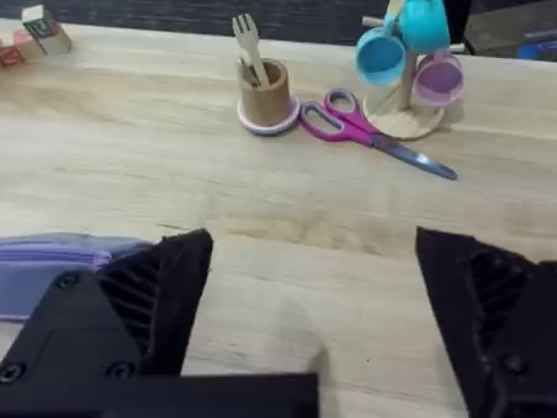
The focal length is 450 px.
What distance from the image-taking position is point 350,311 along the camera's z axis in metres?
0.444

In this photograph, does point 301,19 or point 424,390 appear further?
point 301,19

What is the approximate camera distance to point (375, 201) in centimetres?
50.3

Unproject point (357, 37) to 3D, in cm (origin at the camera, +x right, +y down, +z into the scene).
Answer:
(34.4, -74.0, 191.9)

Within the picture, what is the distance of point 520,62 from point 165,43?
1.645 ft

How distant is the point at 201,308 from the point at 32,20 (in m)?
0.477

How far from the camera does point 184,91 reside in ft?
2.041

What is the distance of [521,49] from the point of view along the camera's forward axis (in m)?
1.636

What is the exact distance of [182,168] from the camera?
0.558 meters

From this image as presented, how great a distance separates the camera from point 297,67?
0.623 m

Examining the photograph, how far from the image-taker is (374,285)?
1.491 ft

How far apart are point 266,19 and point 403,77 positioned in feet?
5.604

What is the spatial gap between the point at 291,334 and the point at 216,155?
240 millimetres

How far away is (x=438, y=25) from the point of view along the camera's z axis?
0.392 meters

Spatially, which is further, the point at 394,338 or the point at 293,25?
the point at 293,25

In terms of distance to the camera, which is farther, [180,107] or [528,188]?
[180,107]

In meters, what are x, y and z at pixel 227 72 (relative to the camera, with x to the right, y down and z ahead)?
(-0.070, -0.191, 0.633)
